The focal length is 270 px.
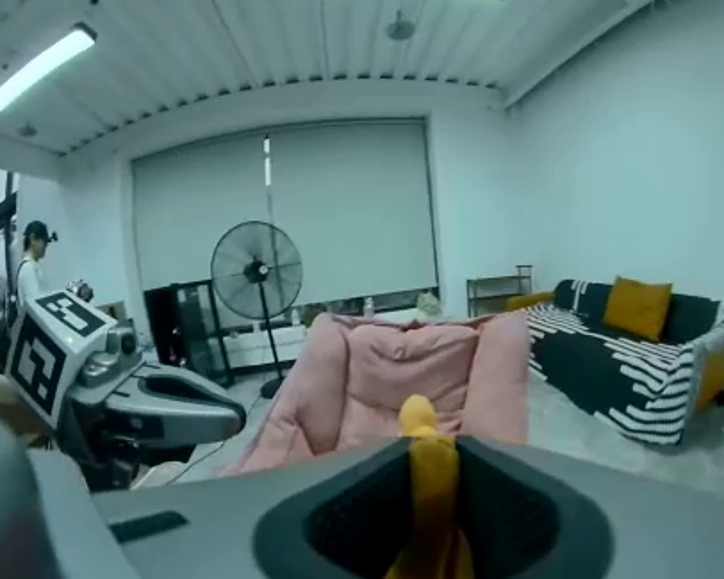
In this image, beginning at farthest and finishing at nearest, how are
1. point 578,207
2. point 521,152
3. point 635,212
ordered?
point 521,152, point 578,207, point 635,212

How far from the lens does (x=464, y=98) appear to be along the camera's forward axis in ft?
8.230

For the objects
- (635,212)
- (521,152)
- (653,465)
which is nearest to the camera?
(653,465)

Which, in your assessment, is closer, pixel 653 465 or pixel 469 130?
pixel 653 465

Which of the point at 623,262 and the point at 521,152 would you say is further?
the point at 521,152

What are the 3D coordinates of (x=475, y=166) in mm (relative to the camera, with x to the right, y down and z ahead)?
(1196, -1405, 2648)

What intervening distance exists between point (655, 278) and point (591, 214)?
0.800 m

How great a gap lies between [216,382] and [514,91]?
4382 millimetres

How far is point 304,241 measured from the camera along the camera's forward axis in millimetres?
2970

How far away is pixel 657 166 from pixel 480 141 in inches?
75.72

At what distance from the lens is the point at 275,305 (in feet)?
7.790

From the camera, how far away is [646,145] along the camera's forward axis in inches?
40.65

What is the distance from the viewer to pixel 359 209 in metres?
2.939

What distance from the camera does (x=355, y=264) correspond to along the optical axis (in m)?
3.001

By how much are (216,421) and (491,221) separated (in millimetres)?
3083

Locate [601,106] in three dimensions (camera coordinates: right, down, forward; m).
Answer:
(1.785, -1.550, 1.331)

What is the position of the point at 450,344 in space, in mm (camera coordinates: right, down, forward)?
(210, 135, 611)

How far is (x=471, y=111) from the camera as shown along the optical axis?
8.419ft

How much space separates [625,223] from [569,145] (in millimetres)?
957

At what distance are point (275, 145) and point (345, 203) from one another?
104.0 centimetres

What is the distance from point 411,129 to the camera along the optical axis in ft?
9.299

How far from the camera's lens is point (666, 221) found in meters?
0.990

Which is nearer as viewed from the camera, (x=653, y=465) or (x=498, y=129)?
(x=653, y=465)
